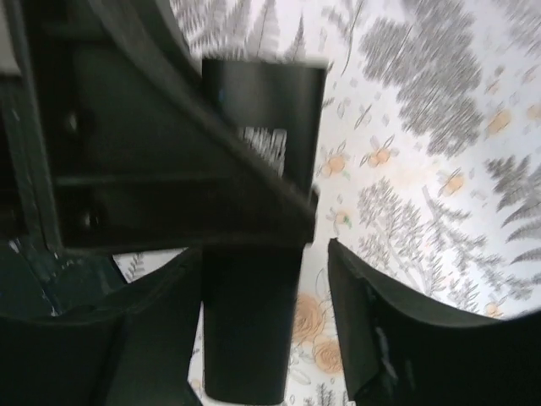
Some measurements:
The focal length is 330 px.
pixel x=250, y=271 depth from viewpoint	0.124 metres
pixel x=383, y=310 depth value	0.077 metres
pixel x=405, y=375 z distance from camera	0.064 metres
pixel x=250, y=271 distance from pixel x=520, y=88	0.264 metres
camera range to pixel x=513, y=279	0.260 metres
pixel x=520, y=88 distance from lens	0.252 metres
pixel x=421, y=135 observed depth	0.257 metres
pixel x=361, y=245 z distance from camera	0.264 metres
